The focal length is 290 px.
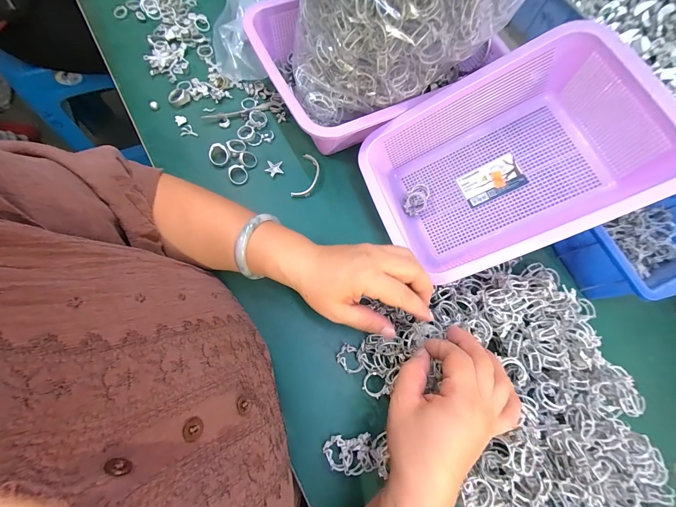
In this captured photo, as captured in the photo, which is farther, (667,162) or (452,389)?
(667,162)

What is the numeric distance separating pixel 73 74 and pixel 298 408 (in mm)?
942

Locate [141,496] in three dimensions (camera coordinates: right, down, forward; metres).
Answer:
(-0.101, 0.125, 0.147)

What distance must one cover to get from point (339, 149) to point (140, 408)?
1.105ft

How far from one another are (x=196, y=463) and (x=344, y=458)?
0.478ft

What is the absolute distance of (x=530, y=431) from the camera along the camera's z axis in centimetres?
25.4

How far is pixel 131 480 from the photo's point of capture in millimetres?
148

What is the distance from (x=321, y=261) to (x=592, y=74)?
338 millimetres

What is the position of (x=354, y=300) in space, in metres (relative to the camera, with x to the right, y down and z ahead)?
(0.015, 0.042, 0.254)

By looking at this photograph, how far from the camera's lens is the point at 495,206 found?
344 mm

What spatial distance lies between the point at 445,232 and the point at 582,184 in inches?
5.95

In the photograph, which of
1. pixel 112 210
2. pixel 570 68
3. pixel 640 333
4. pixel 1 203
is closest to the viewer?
pixel 1 203

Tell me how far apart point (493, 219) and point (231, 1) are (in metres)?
0.443

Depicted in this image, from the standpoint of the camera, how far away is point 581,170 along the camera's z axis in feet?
1.052

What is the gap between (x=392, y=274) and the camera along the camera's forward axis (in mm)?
246

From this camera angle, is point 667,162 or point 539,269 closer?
point 667,162

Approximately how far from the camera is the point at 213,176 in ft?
1.207

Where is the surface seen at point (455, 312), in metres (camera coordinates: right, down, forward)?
(0.130, 0.065, 0.316)

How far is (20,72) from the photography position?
68.5 cm

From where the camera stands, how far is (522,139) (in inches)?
13.71

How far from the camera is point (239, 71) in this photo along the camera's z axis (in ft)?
1.350

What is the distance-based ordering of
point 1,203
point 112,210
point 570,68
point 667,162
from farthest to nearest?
point 570,68 → point 667,162 → point 112,210 → point 1,203

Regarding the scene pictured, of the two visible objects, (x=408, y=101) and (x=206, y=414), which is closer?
(x=206, y=414)
